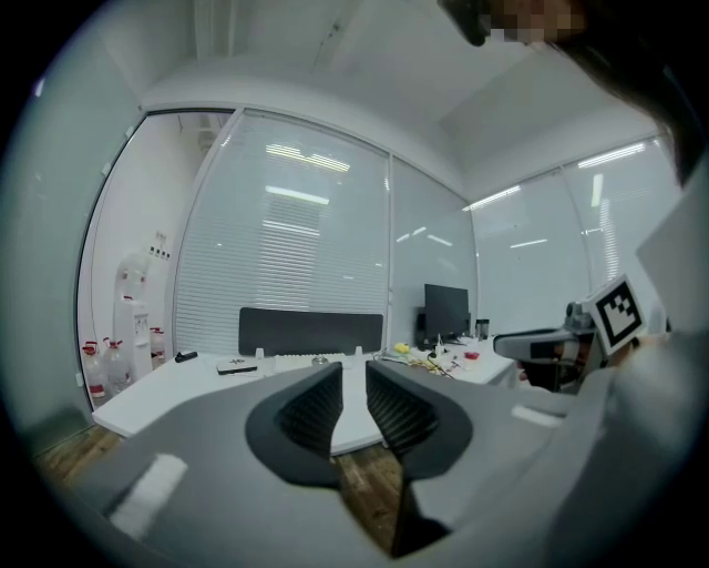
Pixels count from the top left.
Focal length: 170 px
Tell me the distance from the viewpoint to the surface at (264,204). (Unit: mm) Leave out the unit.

793

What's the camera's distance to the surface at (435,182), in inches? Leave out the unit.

58.8

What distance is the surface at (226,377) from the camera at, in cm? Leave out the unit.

46.5

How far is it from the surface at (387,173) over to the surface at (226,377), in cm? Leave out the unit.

160.0

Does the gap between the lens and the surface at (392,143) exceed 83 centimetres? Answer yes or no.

yes

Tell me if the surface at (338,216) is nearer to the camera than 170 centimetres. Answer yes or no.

yes

